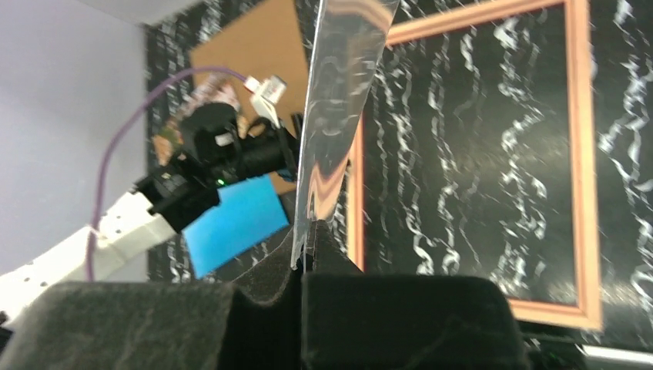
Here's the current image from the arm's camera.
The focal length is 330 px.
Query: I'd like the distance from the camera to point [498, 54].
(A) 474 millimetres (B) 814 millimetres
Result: A
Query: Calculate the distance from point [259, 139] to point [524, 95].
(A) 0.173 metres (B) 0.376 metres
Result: B
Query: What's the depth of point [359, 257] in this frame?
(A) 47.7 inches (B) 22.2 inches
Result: B
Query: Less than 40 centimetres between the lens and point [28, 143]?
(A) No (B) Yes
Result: A
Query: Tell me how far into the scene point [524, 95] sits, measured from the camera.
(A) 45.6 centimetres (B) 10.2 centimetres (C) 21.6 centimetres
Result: A
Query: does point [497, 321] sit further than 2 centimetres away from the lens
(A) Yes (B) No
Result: A
